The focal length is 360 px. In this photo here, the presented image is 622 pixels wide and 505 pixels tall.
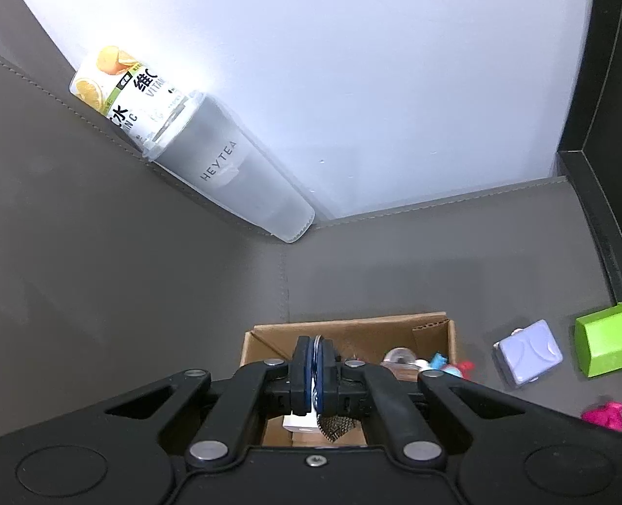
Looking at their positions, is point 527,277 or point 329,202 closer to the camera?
point 527,277

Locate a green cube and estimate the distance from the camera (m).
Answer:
(609, 346), 0.191 m

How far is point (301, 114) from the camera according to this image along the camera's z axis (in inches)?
12.26

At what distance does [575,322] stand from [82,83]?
44.1cm

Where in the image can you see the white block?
[299,422]

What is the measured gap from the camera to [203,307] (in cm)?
30.1

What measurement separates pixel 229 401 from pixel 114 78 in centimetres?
27.0

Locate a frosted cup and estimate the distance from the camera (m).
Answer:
(228, 171), 0.311 m

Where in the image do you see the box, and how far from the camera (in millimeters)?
[350,329], 235 millimeters

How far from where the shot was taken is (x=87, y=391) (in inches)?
7.56

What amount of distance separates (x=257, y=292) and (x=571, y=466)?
13.13 inches

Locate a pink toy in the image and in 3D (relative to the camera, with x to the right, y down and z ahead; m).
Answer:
(606, 415), at (0.229, 0.124, 0.188)

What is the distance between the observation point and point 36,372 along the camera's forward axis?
166mm

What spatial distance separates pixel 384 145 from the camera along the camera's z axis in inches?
13.39

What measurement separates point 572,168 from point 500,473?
0.38 m

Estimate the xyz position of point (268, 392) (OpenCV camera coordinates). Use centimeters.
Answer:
(-1.1, 3.7, 8.9)

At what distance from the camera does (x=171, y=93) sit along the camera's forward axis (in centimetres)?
26.4

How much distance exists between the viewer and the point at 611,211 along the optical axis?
26.5cm

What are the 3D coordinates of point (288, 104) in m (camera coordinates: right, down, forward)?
(-0.020, -0.131, 0.302)

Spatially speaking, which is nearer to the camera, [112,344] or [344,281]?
[112,344]

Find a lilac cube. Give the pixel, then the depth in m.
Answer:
(528, 359), 0.218 m

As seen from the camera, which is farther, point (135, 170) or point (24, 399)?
point (135, 170)

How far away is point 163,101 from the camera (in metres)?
0.26
